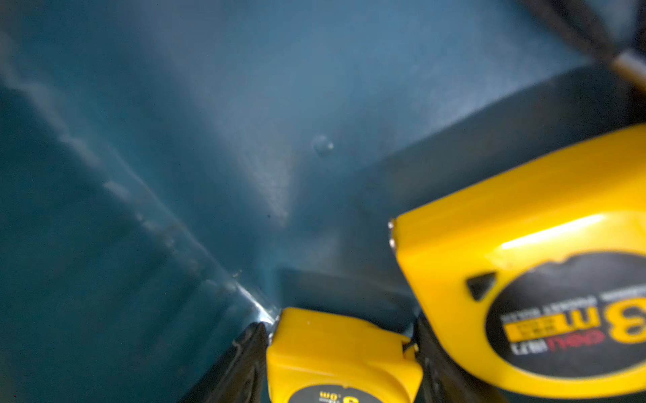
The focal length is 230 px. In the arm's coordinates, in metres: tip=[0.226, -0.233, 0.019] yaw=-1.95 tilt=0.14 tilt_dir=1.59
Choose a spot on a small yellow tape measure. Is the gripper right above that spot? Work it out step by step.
Small yellow tape measure: at (343, 359)
Where the gripper would land: (330, 329)
Gap right in the picture: about 0.006 m
Gap up in the picture: about 0.011 m, after correcting for the viewing angle (in raw pixels, the point is below the landing spot)
Picture right, in the arm's axes = (cos(yaw), sin(yaw)) = (cos(-1.95), sin(-1.95)) = (-0.370, -0.929)
Picture up, in the arm's axes = (-sin(yaw), cos(yaw)) = (0.929, -0.370)
Move = gap right * picture right + gap up * picture up = 0.006 * (-0.370, -0.929) + 0.011 * (0.929, -0.370) = (0.008, -0.010) m
Target = tip + move = (0.226, -0.233) + (0.008, -0.010) = (0.234, -0.243) m
Length of the move = sqrt(0.008^2 + (-0.010)^2) = 0.013 m
Lined up (within 0.02 m)? 0.013 < 0.02, so yes
